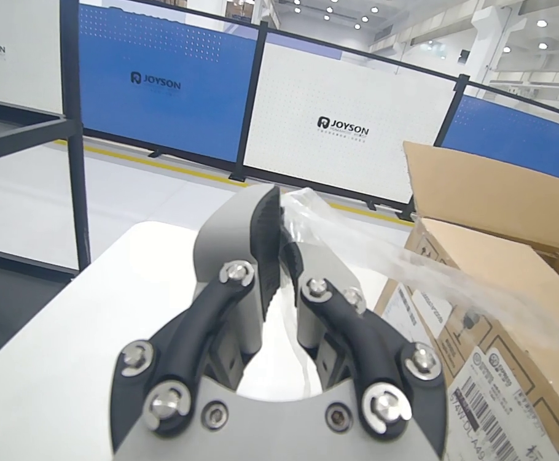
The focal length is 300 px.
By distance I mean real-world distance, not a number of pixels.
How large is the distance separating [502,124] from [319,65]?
1.44 metres

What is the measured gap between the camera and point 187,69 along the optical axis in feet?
6.88

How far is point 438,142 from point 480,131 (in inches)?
12.17

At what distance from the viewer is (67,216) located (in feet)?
4.89

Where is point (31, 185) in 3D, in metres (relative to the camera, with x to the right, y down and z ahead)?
(-1.472, -0.261, 1.654)

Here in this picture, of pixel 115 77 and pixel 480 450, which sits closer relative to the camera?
pixel 480 450

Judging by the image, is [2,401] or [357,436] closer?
[357,436]

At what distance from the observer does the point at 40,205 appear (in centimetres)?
151.0

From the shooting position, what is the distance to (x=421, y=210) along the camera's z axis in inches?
11.21

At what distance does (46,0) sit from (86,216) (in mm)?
2507

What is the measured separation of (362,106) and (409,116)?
1.198 ft

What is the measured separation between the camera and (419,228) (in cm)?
27.6

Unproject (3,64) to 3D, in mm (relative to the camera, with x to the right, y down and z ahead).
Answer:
(-2193, -1306, 2080)

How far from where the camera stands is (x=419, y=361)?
0.231 ft

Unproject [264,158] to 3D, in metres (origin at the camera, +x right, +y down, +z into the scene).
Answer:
(-0.120, -0.595, 2.376)

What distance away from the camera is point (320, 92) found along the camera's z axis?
2120mm

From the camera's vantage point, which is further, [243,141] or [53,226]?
[243,141]

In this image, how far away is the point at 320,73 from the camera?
2.06 metres

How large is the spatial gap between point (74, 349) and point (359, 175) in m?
2.35

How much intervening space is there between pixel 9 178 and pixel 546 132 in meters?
3.70

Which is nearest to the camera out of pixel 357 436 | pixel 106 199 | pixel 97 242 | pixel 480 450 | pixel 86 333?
pixel 357 436

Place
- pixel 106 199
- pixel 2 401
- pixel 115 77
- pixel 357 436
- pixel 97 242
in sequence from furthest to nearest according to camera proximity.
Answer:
pixel 115 77
pixel 106 199
pixel 97 242
pixel 2 401
pixel 357 436

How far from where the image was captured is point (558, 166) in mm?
2189
